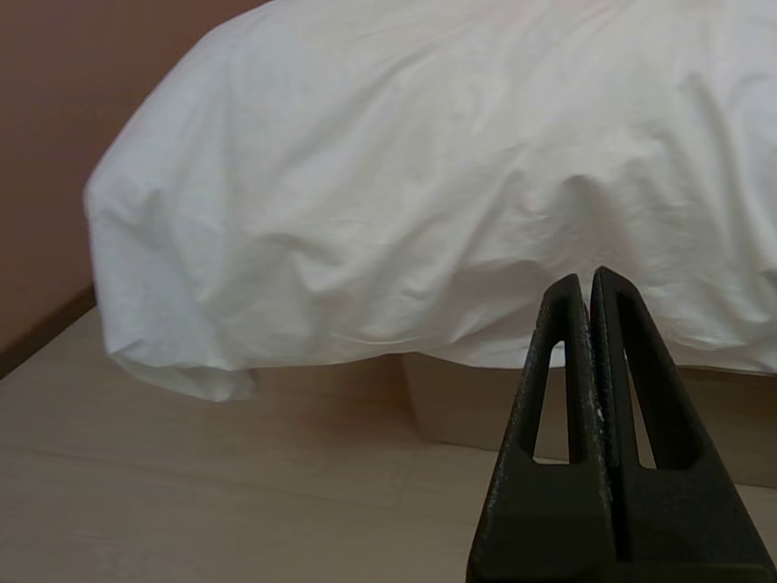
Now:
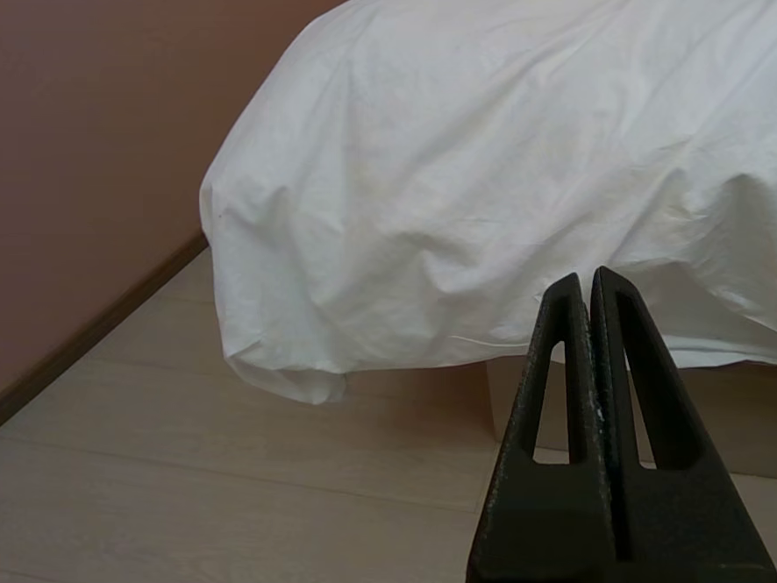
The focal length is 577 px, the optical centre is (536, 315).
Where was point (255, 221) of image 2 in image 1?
[134, 222]
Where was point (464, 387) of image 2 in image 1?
[398, 387]
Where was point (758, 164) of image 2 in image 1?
[593, 164]
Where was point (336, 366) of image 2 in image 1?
[229, 364]
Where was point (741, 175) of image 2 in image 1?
[577, 176]
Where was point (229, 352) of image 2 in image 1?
[111, 350]
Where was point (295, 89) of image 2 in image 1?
[176, 96]
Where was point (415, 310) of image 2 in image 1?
[295, 309]
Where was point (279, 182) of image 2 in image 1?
[155, 185]
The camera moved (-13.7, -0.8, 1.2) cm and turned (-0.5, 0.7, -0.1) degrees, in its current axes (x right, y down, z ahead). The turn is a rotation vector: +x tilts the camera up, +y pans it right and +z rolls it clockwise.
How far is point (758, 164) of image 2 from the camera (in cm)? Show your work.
Same point in image 1: (593, 164)
Lens distortion: small
Corrected for the turn = (593, 164) rotated by (0.5, -0.7, 0.1) degrees = (586, 159)
Shift in x = 586 - 758 = -172 px
Pixels from centre = 586 - 536 = 50 px
Depth = (focal length · move right - pixels from centre · move ahead) / shift = (577 · (-13.7) - 50 · 1.2) / (-172) = (-7904.9 - 60) / (-172) = -7964.9 / (-172) = 46.3 cm
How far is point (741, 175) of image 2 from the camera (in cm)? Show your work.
Same point in image 1: (577, 176)
Lens distortion: small
Corrected for the turn = (577, 176) rotated by (0.5, -0.7, 0.1) degrees = (570, 171)
Shift in x = 570 - 741 = -171 px
Pixels from centre = 570 - 536 = 34 px
Depth = (focal length · move right - pixels from centre · move ahead) / shift = (577 · (-13.7) - 34 · 1.2) / (-171) = (-7904.9 - 40.8) / (-171) = -7945.7 / (-171) = 46.5 cm
